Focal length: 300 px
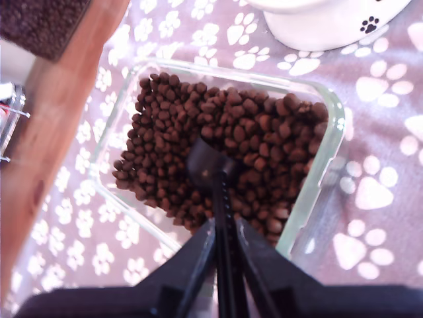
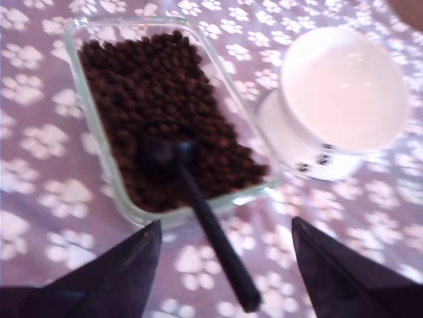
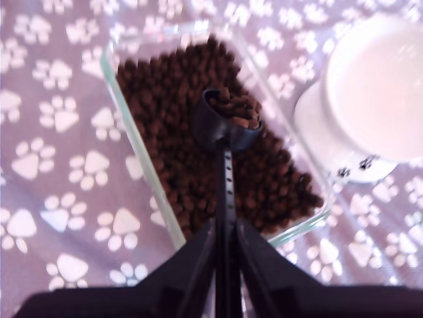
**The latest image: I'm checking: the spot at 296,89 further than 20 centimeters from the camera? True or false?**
true

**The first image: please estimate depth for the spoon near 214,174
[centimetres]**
18.8 centimeters

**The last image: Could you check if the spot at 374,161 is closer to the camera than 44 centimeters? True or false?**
true

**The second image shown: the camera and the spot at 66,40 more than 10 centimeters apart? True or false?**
true

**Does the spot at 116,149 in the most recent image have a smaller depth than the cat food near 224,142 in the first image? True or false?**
false

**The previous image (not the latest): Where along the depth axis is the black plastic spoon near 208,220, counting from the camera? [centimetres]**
15.2 centimeters

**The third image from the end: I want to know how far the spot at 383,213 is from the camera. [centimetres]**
17.6 centimeters

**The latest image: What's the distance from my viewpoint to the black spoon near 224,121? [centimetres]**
17.3 centimeters

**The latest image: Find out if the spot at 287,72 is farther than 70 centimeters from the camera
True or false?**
false

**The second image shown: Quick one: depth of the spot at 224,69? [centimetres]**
25.9 centimeters

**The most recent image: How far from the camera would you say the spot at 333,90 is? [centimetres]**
25.5 centimeters

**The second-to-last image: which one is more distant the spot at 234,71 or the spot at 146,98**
the spot at 234,71

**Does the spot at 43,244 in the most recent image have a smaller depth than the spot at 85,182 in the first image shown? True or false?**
true

